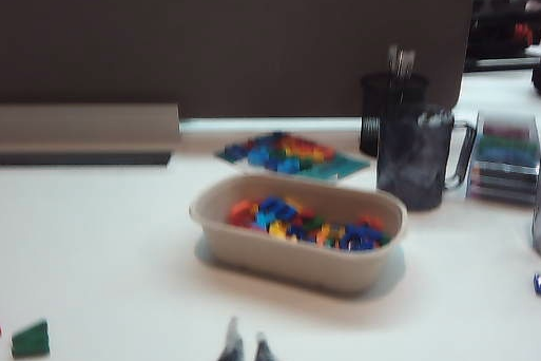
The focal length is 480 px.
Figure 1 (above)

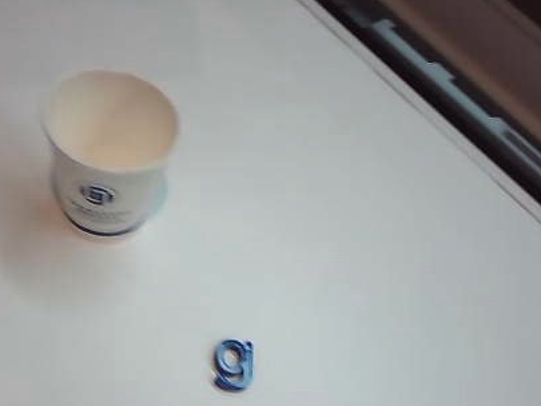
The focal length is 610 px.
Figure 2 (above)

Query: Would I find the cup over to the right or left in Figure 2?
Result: Left.
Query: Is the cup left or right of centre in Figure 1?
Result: Right.
